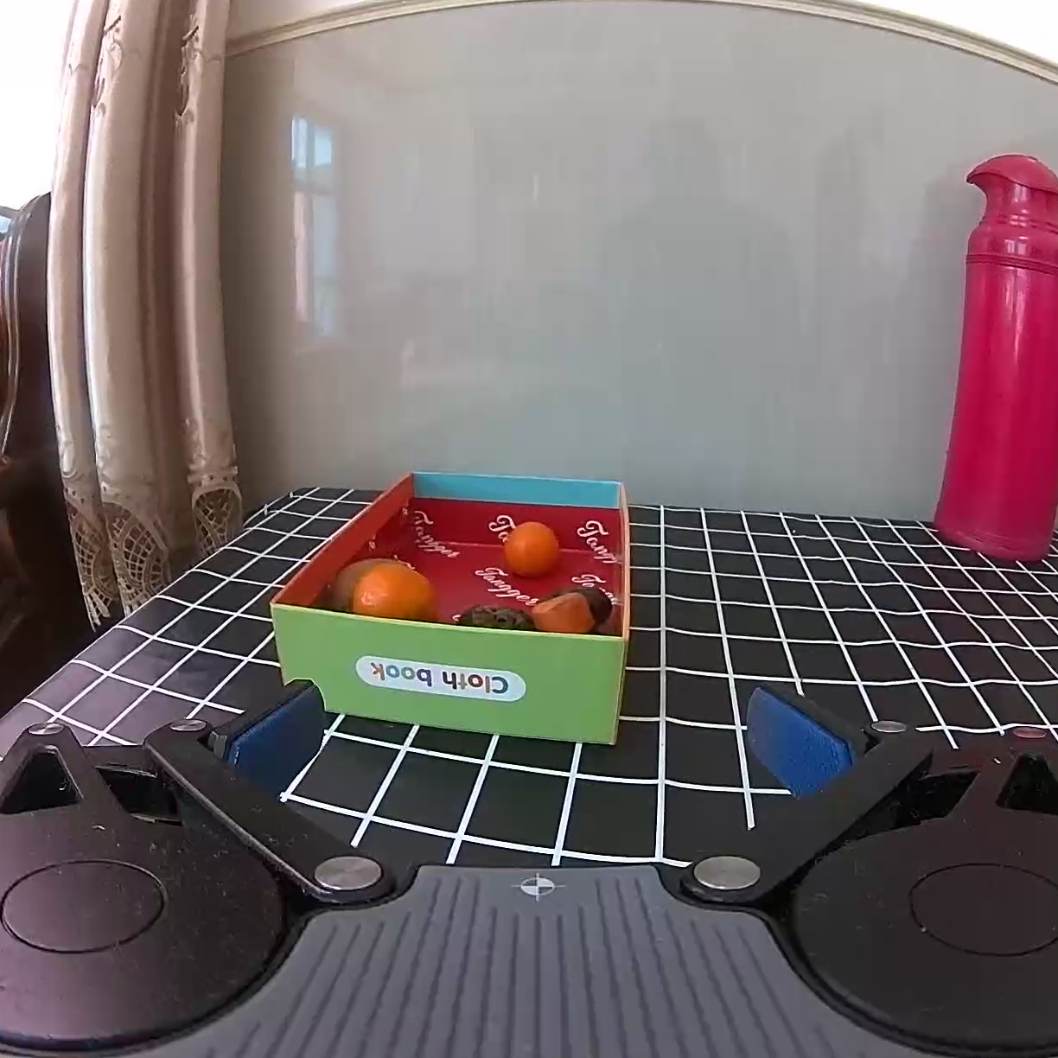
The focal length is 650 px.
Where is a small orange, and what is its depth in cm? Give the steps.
Position in the image: (531, 548)
Edge pixels: (503, 549), (559, 549)
Span in pixels = 559 - 503 = 56 px
Real span ≈ 3.9 cm
Distance = focal length * real span / span in pixels = 650 * 3.9 / 56 = 45.3 cm
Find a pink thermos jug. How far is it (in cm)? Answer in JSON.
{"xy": [1016, 411], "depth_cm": 46.9}
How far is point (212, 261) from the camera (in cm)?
58.3
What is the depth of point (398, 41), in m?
0.539
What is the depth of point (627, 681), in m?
0.343
